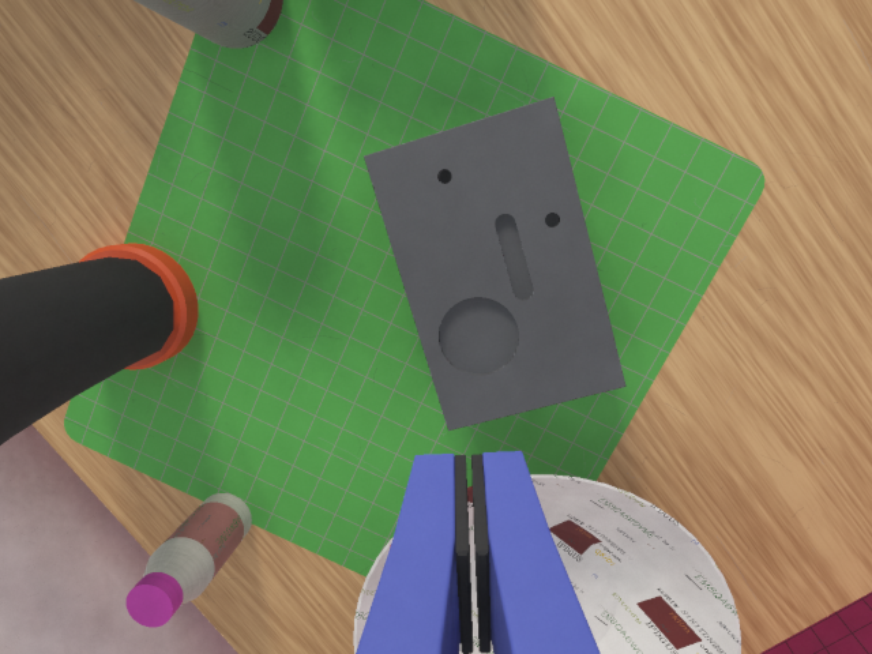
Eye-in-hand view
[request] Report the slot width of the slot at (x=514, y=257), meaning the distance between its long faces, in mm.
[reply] 12
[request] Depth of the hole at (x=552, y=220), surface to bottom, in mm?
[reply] 7
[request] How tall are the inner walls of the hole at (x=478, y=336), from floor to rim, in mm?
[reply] 4
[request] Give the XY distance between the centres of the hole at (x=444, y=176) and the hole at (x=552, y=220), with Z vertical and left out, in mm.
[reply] 67
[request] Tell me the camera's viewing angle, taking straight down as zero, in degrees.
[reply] 13
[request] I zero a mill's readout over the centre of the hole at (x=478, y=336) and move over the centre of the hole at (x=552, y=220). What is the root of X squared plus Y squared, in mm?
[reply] 81
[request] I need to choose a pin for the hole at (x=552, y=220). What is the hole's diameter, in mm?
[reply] 9
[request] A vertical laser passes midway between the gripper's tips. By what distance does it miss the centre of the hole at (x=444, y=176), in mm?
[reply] 63
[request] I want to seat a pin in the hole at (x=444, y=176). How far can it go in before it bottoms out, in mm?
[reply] 12
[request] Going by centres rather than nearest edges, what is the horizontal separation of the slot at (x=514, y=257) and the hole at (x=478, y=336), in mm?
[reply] 52
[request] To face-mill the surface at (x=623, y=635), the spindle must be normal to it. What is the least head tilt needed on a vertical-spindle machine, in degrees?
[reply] 40
